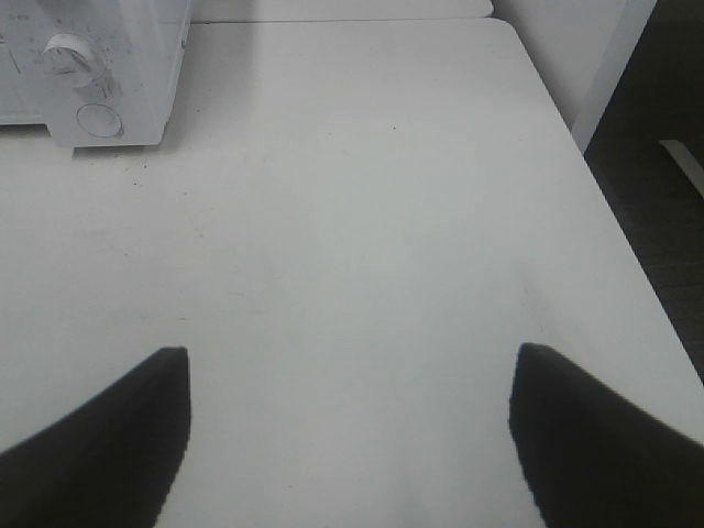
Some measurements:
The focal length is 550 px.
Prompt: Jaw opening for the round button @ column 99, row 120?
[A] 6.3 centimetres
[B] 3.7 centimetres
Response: B

